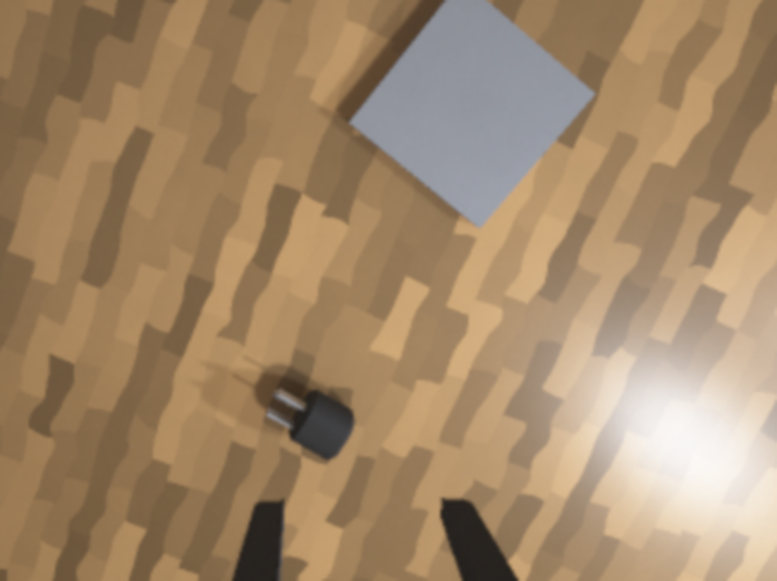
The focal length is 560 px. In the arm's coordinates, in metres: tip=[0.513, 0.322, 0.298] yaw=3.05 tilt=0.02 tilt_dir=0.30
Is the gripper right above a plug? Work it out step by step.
Plug: pixel (316, 422)
Spot straight below the gripper: (336, 270)
Gap right in the image ≈ -0.012 m
Gap up in the image ≈ -0.078 m
Image right, in the arm's axes = (cos(yaw), sin(yaw)) = (cos(3.05), sin(3.05)) = (-0.996, 0.091)
Image up, in the arm's axes = (-sin(yaw), cos(yaw)) = (-0.091, -0.996)
Move = gap right · image right + gap up · image up = -0.012 · (-0.996, 0.091) + (-0.078) · (-0.091, -0.996) = (0.019, 0.077) m
Target = tip + move = (0.513, 0.322) + (0.019, 0.077) = (0.532, 0.399) m
Length of the move = √(0.019² + 0.077²) = 0.079 m
Lined up (within 0.02 m)? 0.079 ≥ 0.02, so no
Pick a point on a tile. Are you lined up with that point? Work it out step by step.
Tile: pixel (472, 106)
Spot straight below the gripper: (336, 270)
Gap right in the image ≈ 0.071 m
Gap up in the image ≈ 0.090 m
Image right, in the arm's axes = (cos(yaw), sin(yaw)) = (cos(3.05), sin(3.05)) = (-0.996, 0.091)
Image up, in the arm's axes = (-sin(yaw), cos(yaw)) = (-0.091, -0.996)
Move = gap right · image right + gap up · image up = 0.071 · (-0.996, 0.091) + 0.090 · (-0.091, -0.996) = (-0.079, -0.083) m
Target = tip + move = (0.513, 0.322) + (-0.079, -0.083) = (0.434, 0.239) m
Length of the move = √((-0.079)² + (-0.083)²) = 0.115 m
Lined up (within 0.02 m)? 0.115 ≥ 0.02, so no
